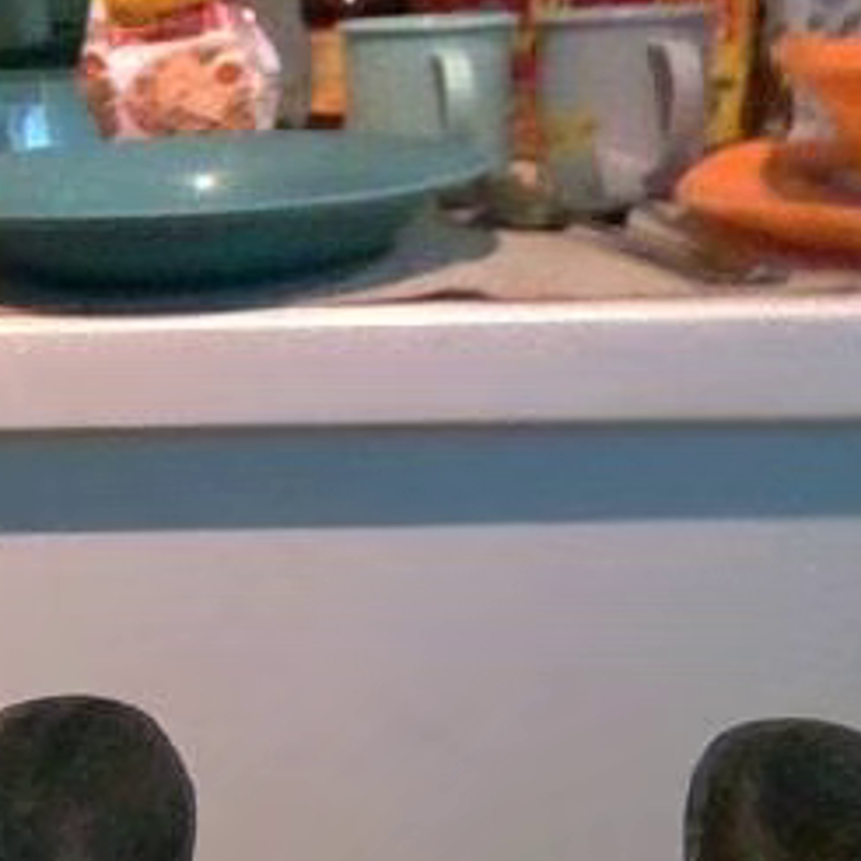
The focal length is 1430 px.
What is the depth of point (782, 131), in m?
0.737
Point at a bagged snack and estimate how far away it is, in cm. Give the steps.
Location: (176, 57)
Endpoints: (87, 21), (251, 9)
Apparent span = sqrt((251 - 87)^2 + (21 - 9)^2) = 164 px
True span ≈ 8.7 cm
Depth = focal length * true span / apparent span = 1430 * 8.7 / 164 = 75.9 cm
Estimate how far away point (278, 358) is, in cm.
45.1
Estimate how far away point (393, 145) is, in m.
0.592
